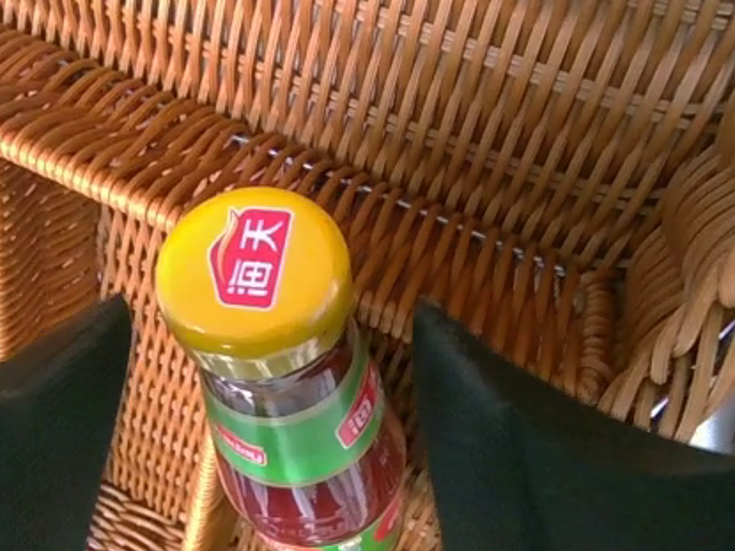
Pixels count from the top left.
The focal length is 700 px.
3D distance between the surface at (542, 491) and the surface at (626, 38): 12.2 centimeters.
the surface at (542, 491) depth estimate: 7.3 centimeters.
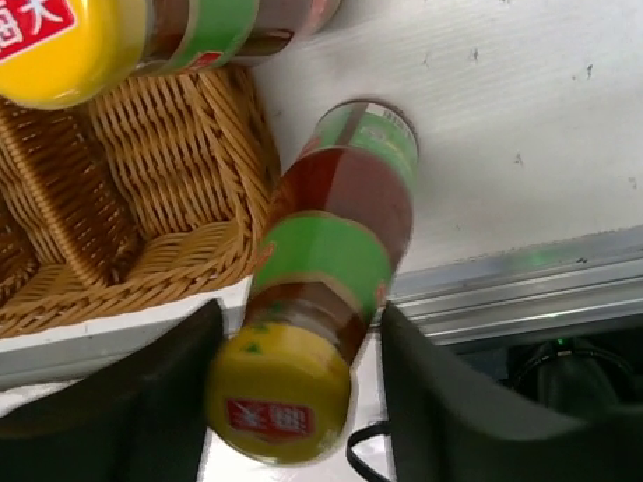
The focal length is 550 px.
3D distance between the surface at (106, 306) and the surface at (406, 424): 22.0 centimeters.
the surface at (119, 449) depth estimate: 7.2 centimeters.
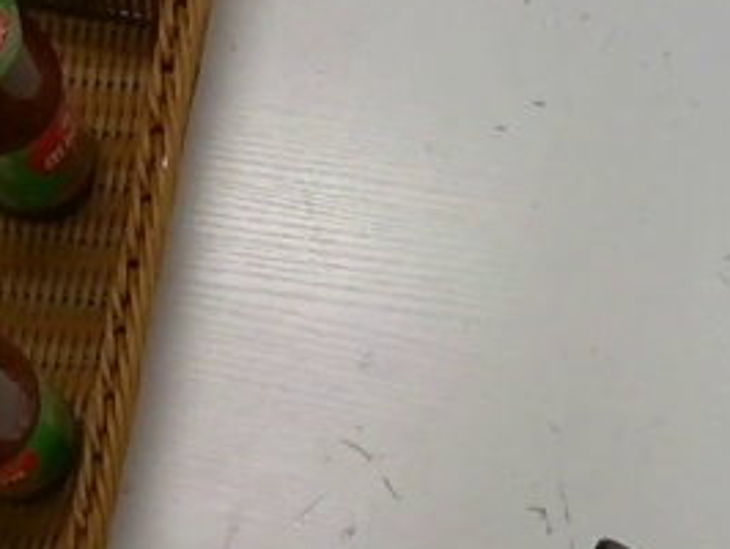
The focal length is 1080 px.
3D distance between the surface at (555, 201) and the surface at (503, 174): 2.7 centimeters.
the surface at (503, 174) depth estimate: 50.5 centimeters.
